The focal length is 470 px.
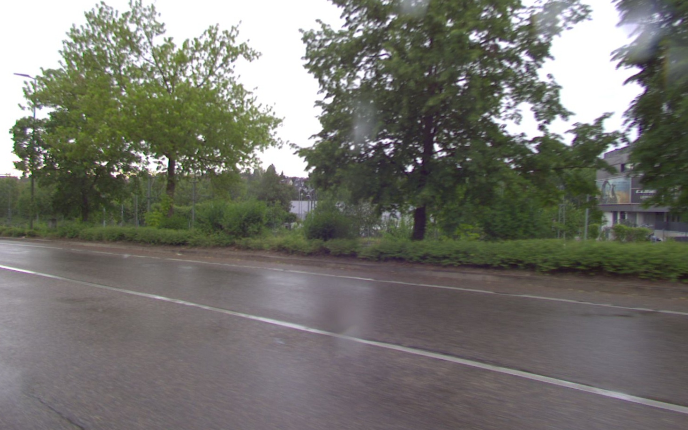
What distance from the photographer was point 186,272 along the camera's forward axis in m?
9.88

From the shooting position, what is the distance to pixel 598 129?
11.2m

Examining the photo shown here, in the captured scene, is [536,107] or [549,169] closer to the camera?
[536,107]

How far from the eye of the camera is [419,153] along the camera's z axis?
38.1 ft

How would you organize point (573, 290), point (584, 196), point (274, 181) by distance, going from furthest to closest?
point (274, 181)
point (584, 196)
point (573, 290)

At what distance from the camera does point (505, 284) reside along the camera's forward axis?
8.28m

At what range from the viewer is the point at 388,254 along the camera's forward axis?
34.7 ft

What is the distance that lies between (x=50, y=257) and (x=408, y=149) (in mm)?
10297

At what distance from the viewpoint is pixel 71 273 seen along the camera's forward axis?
975 cm

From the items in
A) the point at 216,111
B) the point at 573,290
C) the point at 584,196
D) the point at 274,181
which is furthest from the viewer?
the point at 274,181

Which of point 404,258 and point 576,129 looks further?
point 576,129

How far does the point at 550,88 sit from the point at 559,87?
0.25m

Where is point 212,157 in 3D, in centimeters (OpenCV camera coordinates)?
(-564, -239, 1961)

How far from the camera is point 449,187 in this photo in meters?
10.6

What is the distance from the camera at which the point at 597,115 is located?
11.1 m

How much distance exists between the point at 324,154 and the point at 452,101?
322 centimetres

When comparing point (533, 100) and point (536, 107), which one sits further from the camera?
point (533, 100)

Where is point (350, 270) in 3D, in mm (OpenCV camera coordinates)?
(126, 1141, 9999)

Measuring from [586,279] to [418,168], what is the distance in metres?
4.68

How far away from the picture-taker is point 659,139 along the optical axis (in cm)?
998

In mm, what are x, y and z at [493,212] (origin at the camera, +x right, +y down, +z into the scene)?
(3124, -60, 9969)

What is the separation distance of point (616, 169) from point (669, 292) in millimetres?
4392

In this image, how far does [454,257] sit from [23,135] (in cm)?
2249
